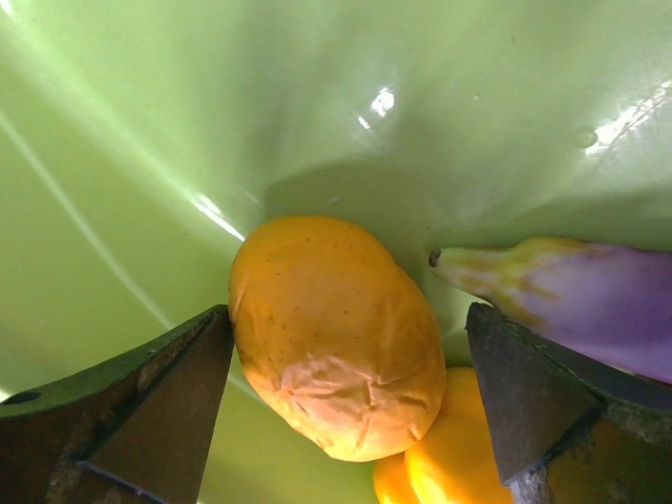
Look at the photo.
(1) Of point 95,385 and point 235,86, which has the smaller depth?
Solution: point 95,385
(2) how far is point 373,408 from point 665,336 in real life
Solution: 7.7cm
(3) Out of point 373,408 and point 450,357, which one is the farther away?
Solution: point 450,357
